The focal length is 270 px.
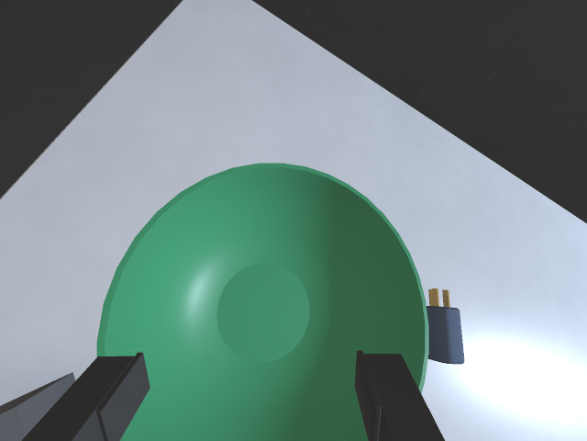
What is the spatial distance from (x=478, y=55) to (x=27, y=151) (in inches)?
43.96

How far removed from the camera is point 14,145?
2.504ft

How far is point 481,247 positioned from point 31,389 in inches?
16.47

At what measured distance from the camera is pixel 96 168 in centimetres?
20.7

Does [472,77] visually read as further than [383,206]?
Yes

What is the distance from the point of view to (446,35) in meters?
0.449

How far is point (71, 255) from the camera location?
188mm

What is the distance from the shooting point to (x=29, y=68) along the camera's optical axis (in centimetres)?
82.7

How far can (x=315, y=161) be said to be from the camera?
274mm

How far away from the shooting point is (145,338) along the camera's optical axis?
0.517ft

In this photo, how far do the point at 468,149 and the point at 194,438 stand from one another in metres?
0.413

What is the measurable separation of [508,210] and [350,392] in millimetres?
318

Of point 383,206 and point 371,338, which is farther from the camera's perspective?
point 383,206

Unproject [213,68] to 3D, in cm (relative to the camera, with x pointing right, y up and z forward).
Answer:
(-7.8, 14.7, 26.3)

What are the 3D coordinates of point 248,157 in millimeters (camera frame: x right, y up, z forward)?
(-42, 58, 251)

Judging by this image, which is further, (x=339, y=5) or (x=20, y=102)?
(x=20, y=102)

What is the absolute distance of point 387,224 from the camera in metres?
0.189
